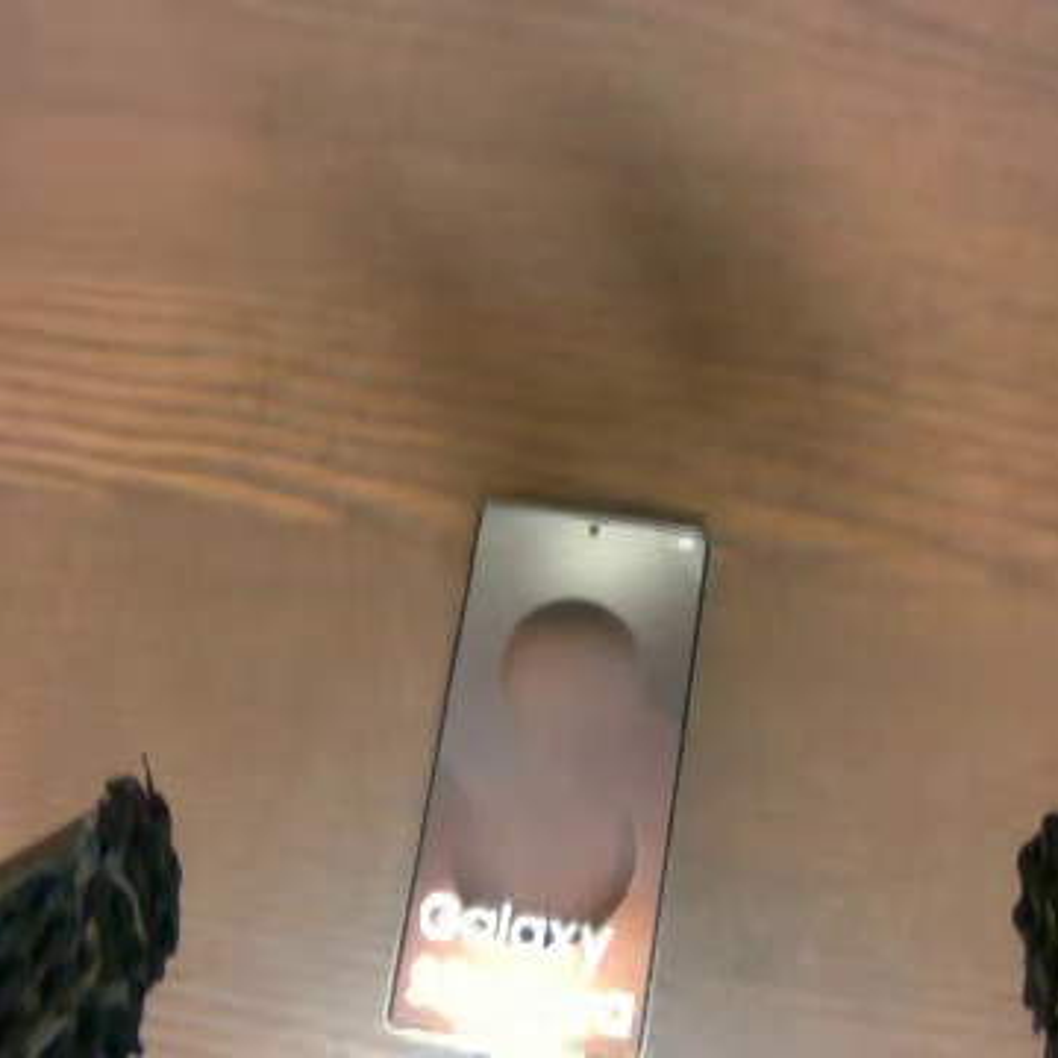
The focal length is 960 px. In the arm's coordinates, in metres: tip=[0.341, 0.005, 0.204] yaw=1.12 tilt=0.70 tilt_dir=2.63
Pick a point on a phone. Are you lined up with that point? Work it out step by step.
Phone: at (571, 733)
Going straight down, the gripper lands at: (577, 802)
Error right in the picture ~ -0.002 m
Error up in the picture ~ 0.020 m
Picture right, in the arm's axes = (cos(yaw), sin(yaw)) = (cos(1.12), sin(1.12)) = (0.436, 0.900)
Picture up, in the arm's axes = (-sin(yaw), cos(yaw)) = (-0.900, 0.436)
Move = error right * picture right + error up * picture up = -0.002 * (0.436, 0.900) + 0.020 * (-0.900, 0.436) = (-0.019, 0.007) m
New position = tip + move = (0.341, 0.005) + (-0.019, 0.007) = (0.322, 0.012) m
Length of the move = sqrt((-0.019)**2 + 0.007**2) = 0.02025 m
Lined up (within 0.02 m)? 0.02025 >= 0.02, so no
